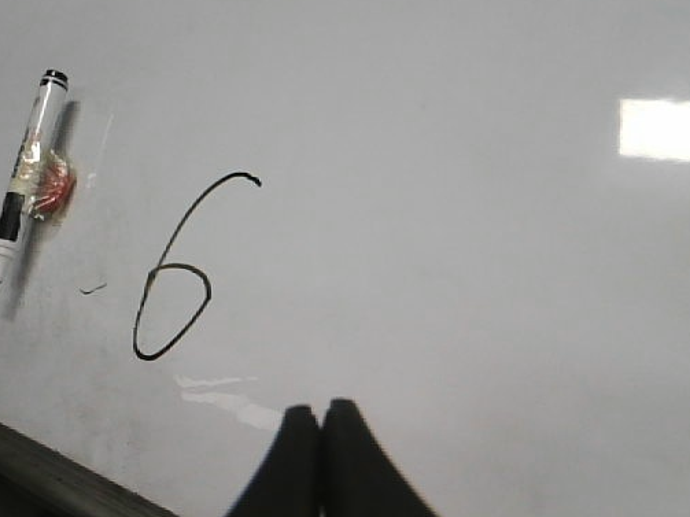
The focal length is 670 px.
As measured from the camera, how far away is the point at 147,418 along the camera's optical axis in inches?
12.80

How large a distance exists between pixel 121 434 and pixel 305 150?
16.8 centimetres

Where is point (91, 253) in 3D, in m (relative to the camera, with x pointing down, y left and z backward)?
(-0.003, 0.145, -0.380)

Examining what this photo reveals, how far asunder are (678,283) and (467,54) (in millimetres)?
140

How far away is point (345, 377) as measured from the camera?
0.954 ft

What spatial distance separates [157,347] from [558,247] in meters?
0.198

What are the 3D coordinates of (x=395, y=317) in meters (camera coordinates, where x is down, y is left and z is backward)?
(0.026, -0.022, -0.292)

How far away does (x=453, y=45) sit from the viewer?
1.058 ft

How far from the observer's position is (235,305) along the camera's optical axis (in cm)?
32.3

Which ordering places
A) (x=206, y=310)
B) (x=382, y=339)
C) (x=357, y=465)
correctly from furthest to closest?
(x=206, y=310)
(x=382, y=339)
(x=357, y=465)

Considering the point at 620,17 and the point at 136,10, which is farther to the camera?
the point at 136,10

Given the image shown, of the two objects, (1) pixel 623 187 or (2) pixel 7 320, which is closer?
(1) pixel 623 187

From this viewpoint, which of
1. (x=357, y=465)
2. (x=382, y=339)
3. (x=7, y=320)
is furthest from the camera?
(x=7, y=320)

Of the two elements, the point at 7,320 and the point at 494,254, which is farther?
the point at 7,320

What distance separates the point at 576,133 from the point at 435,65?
0.252 ft

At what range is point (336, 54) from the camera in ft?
1.154

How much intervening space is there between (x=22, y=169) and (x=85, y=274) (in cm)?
7.8

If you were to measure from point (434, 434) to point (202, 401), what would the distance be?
0.112 meters

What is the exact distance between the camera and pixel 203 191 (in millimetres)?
356

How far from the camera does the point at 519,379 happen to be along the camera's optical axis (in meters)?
0.263

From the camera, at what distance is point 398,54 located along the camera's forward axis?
1.097 feet

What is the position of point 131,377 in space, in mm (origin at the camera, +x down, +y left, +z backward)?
(61, 109, -338)

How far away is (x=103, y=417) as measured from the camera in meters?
0.337
